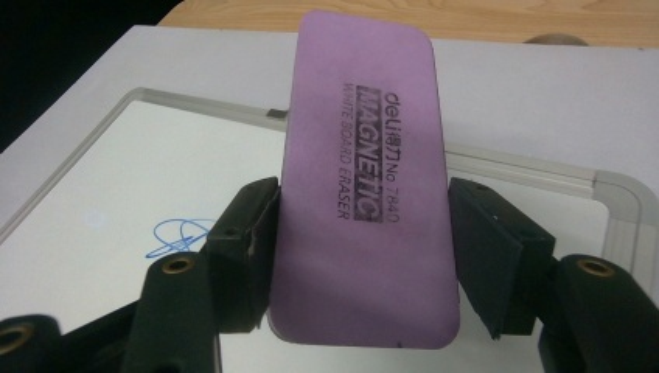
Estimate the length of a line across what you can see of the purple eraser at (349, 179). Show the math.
Actual size ≈ 4.7 cm
Opposite edges: (283, 176), (446, 184)
Size in the image = √((446 − 283)² + (184 − 176)²) = 163 px
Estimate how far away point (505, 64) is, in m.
0.243
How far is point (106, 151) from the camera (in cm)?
33.1
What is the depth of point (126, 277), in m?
0.237
